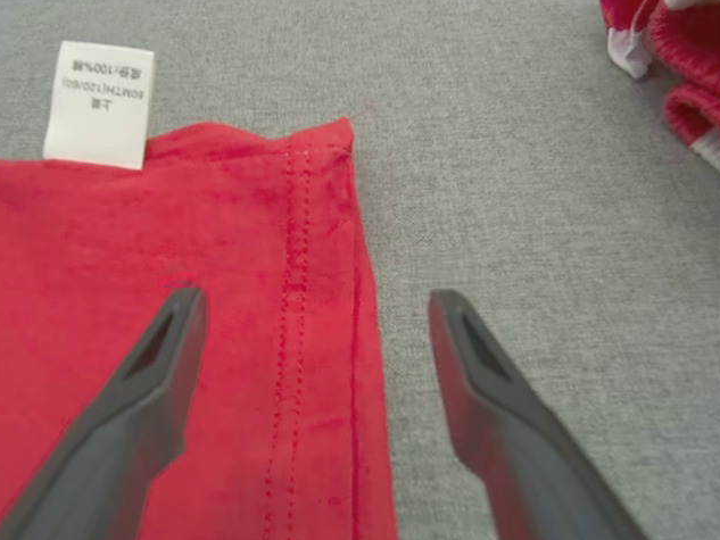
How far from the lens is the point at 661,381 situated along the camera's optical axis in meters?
0.137

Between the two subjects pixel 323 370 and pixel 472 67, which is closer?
pixel 323 370

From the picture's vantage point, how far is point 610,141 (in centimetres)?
18.3

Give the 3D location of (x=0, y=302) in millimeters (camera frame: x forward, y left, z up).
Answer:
(136, 93, -9)

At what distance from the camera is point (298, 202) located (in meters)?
0.148

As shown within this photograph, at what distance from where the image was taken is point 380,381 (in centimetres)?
13.2

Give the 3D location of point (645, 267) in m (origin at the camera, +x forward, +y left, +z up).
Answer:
(0.155, -0.074, 0.001)

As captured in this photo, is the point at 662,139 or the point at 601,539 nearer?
the point at 601,539

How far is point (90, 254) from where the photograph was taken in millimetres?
142

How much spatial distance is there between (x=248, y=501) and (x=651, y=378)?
95 mm

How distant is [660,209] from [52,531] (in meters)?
0.166

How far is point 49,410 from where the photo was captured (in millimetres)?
123

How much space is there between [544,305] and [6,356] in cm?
13.4

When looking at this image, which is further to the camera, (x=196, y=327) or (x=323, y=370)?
(x=323, y=370)

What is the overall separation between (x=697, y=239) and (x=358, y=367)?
0.100 m

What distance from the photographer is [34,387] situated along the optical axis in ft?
0.413

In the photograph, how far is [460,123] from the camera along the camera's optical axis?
0.187 metres

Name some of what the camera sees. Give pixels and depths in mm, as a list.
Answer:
- stitched hem [320,364]: 132 mm
